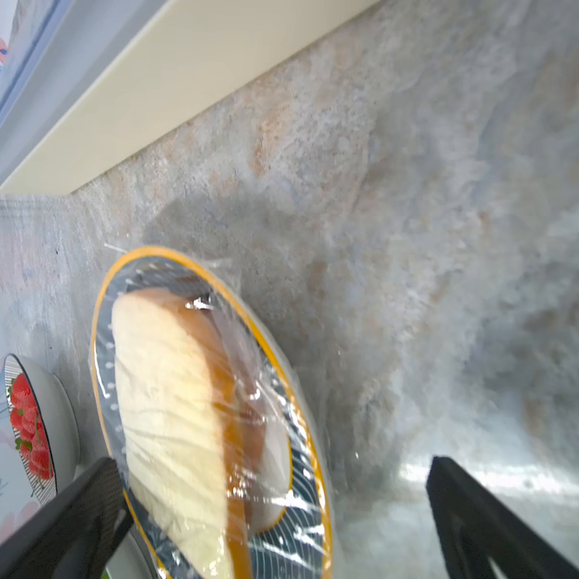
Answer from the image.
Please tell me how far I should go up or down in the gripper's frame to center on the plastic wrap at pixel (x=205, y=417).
down: 1.1 inches
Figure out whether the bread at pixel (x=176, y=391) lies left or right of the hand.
left
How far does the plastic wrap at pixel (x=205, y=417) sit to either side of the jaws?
left: 1.4 inches
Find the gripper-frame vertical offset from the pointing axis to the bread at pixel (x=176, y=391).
down: 1.0 inches
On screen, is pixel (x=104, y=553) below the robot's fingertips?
yes
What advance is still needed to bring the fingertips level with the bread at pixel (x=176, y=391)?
~2.4 inches
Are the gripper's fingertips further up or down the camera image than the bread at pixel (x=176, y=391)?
down
